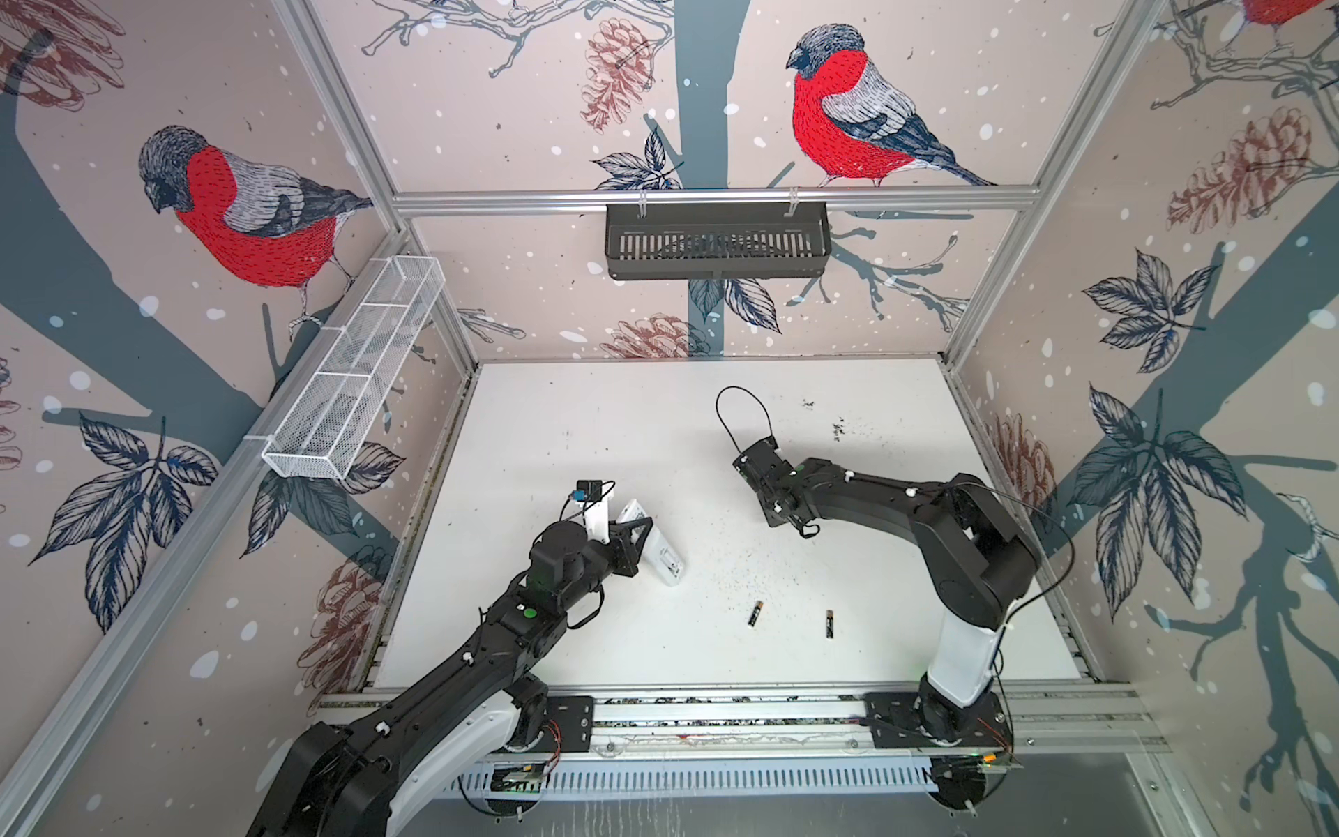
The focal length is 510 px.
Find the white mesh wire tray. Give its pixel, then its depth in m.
(358, 362), 0.818 m
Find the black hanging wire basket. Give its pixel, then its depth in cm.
(647, 242), 97.9 cm
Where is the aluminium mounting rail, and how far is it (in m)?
(738, 721), 0.759 m
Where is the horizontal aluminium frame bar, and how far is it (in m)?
(635, 198), 0.935 m
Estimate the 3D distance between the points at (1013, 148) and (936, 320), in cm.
40.1
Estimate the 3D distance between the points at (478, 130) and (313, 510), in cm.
68.9
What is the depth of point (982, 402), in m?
1.162
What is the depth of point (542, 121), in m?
0.894
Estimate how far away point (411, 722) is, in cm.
46.8
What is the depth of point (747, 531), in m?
0.954
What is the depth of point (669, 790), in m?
0.699
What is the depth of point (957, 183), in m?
0.959
